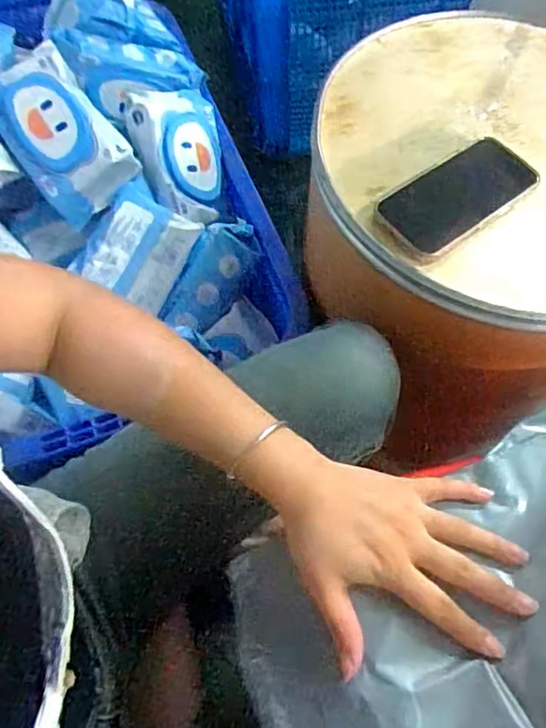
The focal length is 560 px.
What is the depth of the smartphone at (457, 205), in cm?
50.4
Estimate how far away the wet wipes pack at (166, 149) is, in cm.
72.4
